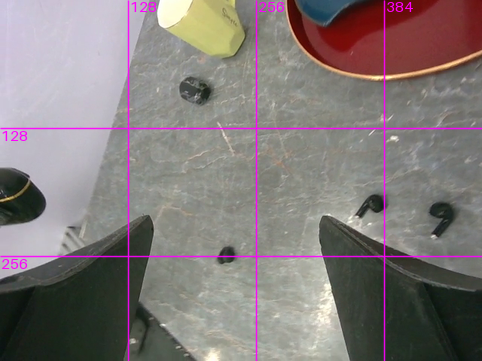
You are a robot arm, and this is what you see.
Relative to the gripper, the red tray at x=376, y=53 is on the right.
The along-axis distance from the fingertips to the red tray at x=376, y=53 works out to 23cm.
